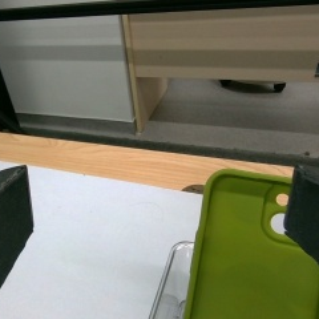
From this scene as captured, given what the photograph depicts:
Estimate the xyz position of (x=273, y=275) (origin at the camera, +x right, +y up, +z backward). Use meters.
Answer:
(0.066, -0.069, -0.176)

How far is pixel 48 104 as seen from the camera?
1.62m

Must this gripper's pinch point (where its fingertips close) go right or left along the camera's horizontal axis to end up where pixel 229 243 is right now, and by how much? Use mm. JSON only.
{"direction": "right", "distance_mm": 44}

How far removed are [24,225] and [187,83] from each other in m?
2.09

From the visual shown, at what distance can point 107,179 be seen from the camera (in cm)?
36.3

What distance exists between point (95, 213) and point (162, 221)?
7.7cm

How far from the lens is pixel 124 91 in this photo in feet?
4.73

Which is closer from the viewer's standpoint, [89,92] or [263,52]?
[263,52]

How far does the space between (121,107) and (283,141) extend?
0.82 meters

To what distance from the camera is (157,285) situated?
0.817ft

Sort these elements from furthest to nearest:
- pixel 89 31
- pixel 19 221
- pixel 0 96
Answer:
pixel 0 96 > pixel 89 31 > pixel 19 221

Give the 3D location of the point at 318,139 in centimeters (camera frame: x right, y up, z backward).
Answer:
(76.1, 10.0, -146.0)

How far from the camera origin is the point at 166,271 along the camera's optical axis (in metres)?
0.18

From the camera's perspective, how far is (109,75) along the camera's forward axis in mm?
1408

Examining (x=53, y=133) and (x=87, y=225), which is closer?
(x=87, y=225)

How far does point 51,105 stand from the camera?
1.62 metres

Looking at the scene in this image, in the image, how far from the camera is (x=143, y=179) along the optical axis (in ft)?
1.28

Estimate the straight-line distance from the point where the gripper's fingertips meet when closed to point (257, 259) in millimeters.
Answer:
104

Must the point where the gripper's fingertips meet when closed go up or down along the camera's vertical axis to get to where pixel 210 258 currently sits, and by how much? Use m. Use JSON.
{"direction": "down", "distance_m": 0.056}

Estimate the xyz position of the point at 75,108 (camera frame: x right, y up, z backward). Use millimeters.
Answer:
(-475, 287, -1583)

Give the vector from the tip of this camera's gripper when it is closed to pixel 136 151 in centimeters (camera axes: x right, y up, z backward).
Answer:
(-3.5, 2.0, -33.1)

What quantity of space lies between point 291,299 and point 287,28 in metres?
1.18

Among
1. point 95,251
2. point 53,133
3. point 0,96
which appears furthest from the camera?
point 53,133

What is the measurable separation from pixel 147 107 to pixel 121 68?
313 millimetres

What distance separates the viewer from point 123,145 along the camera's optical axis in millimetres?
1512

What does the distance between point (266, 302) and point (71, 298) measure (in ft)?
0.52
